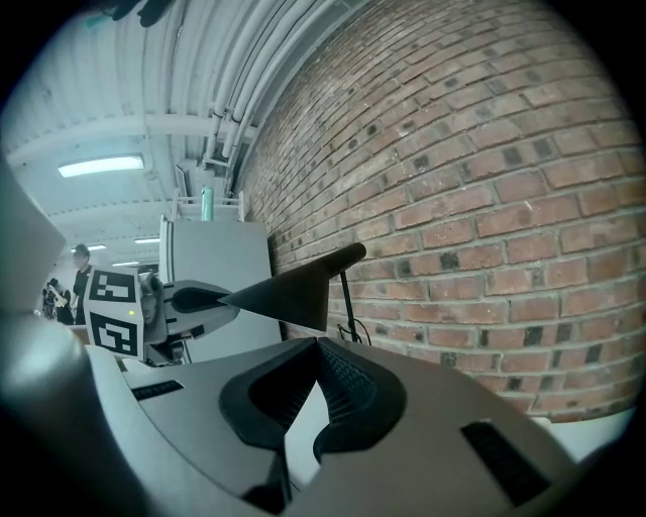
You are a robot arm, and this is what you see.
range the thin stem at (348, 304) to the point at (391, 342): 20.7 centimetres
range the point at (238, 273) to the point at (242, 158): 161.9 centimetres
range the point at (344, 222) to the point at (283, 238): 44.2 centimetres
range the point at (254, 142) to the point at (359, 269): 157.1 centimetres
the thin stem at (348, 304) depth from viewpoint: 32.3 centimetres
the point at (238, 273) camera range: 70.3 centimetres
